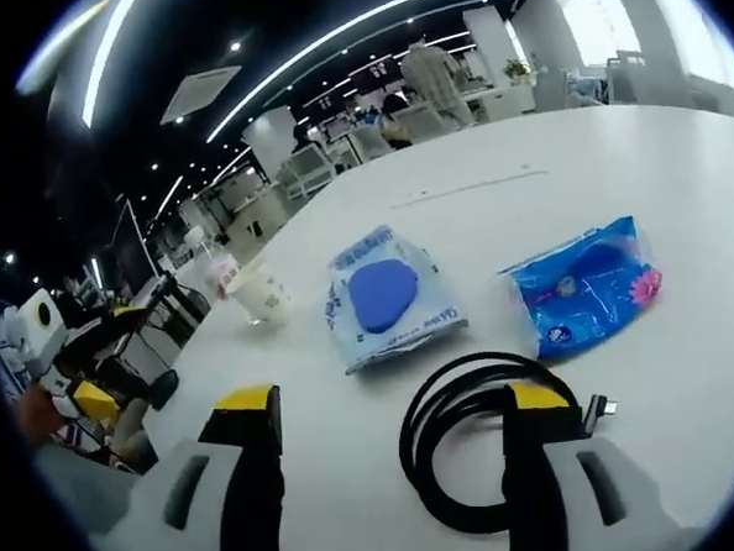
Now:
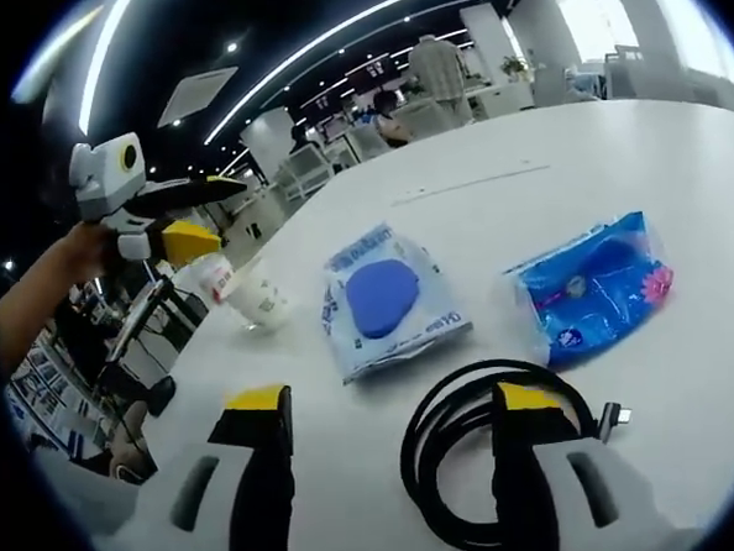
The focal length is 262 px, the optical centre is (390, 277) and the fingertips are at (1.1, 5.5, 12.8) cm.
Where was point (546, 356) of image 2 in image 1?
[536, 350]
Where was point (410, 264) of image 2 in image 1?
[410, 264]
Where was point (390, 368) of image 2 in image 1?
[390, 360]
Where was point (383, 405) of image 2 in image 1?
[383, 394]
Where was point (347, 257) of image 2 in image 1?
[350, 256]
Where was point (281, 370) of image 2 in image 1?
[284, 363]
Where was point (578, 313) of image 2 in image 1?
[568, 311]
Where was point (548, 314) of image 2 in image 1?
[538, 311]
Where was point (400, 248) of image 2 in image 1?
[401, 249]
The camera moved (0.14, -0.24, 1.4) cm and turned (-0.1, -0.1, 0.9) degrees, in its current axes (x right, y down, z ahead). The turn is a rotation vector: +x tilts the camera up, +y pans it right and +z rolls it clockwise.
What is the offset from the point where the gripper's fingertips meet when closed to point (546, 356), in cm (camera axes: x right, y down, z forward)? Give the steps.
In image 1: (536, 350)
Lens distortion: too large to triangulate
Depth ≈ 13.7 cm
Right of the camera ≈ 9.7 cm
Down from the camera ≈ 4.9 cm
Offset = (right, down, depth) − fingertips = (9.7, 4.9, 13.7) − (1.1, 5.5, 12.8) = (8.6, -0.6, 0.9) cm
Would the fingertips close on that exact spot? no
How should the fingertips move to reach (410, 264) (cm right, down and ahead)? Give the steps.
In image 1: (410, 264)
Lens distortion: small
With the camera's turn undone = (410, 264) rotated by (0.1, 0.1, -0.9) degrees = (410, 263)
Shift in y = 263 − 264 = -1 px, too small to triangulate
Depth ≈ 27.7 cm
Right of the camera = (x − centre x) × depth / focal length = (410 − 390) × 27.7 / 262 = 2.1 cm
Down from the camera = (y − centre y) × depth / focal length = (264 − 277) × 27.7 / 262 = -1.4 cm
Offset = (right, down, depth) − fingertips = (2.1, -1.4, 27.7) − (1.1, 5.5, 12.8) = (1.0, -6.9, 14.9) cm
Would the fingertips close on that exact spot? no
